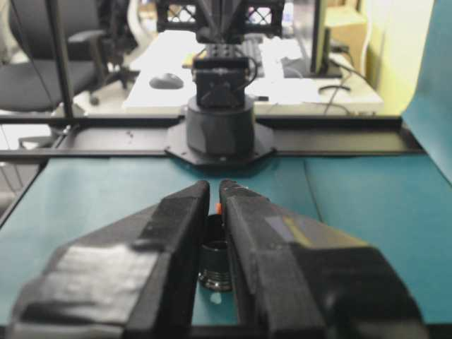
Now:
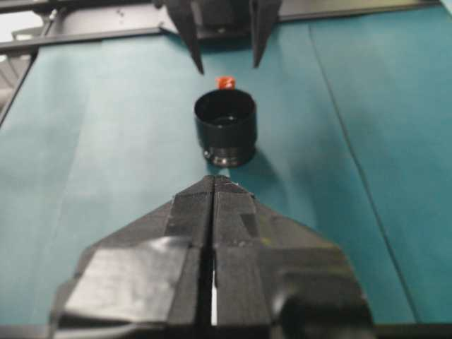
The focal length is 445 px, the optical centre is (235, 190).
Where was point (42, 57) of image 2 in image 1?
[51, 168]
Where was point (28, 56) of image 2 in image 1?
[37, 166]
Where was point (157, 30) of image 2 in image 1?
[163, 153]
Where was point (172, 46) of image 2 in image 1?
[176, 169]
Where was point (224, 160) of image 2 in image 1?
[216, 284]
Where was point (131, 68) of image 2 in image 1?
[135, 186]
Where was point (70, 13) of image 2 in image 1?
[83, 130]
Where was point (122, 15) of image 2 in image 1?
[132, 136]
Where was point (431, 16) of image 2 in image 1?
[416, 162]
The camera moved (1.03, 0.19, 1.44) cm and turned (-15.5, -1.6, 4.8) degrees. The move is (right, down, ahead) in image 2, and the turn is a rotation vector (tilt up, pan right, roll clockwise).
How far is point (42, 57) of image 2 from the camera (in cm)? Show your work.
Same point in image 1: (51, 168)
Lens distortion: small
Without the rotation = (51, 168) rotated by (15.5, 1.6, -4.8) degrees = (51, 60)
Disparity in x = 51 - 42 = 9 px, too small to triangulate
Depth ≈ 74.0 cm
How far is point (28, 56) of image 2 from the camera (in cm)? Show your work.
Same point in image 1: (37, 166)
Lens distortion: small
Without the rotation = (37, 166) rotated by (15.5, 1.6, -4.8) degrees = (36, 59)
Disparity in x = 36 - 28 = 8 px, too small to triangulate
Depth ≈ 75.2 cm
